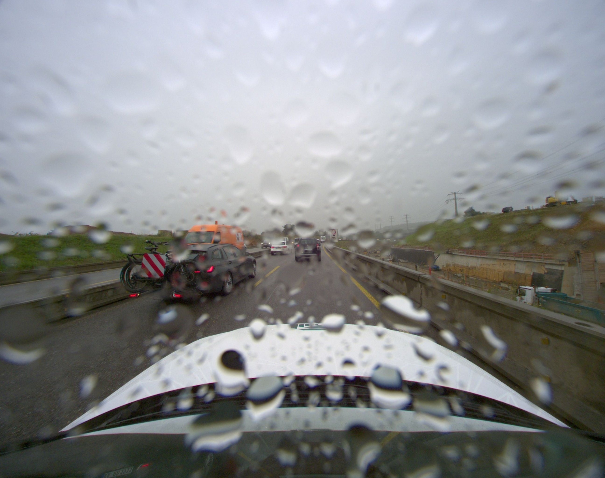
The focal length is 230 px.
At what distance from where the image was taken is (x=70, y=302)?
165 inches

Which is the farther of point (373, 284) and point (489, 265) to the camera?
point (489, 265)

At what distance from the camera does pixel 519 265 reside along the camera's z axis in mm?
41222

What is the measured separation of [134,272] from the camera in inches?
179

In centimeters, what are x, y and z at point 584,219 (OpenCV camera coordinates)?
(5032, -335, 4101)

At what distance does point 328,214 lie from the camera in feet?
113

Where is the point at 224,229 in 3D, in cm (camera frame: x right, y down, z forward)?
(-539, -55, 1490)

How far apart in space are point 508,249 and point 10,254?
71676 mm

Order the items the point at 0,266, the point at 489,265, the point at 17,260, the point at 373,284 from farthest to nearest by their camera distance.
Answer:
the point at 489,265, the point at 17,260, the point at 0,266, the point at 373,284

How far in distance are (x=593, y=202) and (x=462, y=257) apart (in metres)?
25.3

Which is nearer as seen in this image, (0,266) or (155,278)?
(155,278)

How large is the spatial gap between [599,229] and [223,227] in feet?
188

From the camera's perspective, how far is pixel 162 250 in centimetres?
468

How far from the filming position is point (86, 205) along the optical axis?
414 centimetres

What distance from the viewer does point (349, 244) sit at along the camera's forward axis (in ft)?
112

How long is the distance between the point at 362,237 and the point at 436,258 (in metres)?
46.6

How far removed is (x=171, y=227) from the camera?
15.7 ft

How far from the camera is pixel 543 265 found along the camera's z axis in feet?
120

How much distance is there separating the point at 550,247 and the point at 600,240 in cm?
568

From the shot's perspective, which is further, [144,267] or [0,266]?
[0,266]

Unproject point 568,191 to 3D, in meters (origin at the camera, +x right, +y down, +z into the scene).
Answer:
(62.17, -10.75, 53.86)

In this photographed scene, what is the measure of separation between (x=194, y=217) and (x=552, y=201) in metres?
84.1

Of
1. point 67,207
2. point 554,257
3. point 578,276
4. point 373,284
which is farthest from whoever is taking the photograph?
point 554,257
